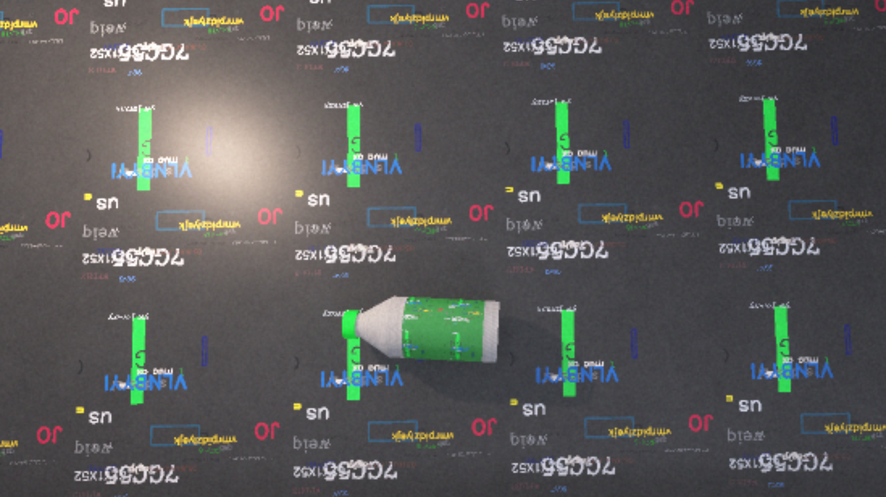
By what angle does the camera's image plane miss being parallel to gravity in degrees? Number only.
80
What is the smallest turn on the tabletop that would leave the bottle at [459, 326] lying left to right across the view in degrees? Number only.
3
